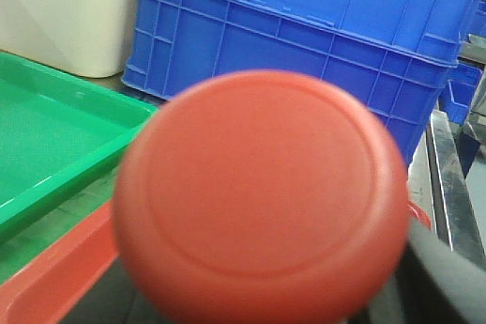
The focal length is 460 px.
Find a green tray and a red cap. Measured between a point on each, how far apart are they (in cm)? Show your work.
Green tray: at (51, 131), depth: about 48.7 cm
Red cap: at (259, 202), depth: about 6.9 cm
Difference across the image: about 23.0 cm
Depth difference = 48.7 - 6.9 = 41.8 cm
Straight-line distance = sqrt(difference across the image^2 + depth difference^2) = sqrt(23.0^2 + 41.8^2) = 47.7 cm
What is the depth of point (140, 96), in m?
0.63
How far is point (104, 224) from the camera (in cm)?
33.3
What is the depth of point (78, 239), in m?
0.31
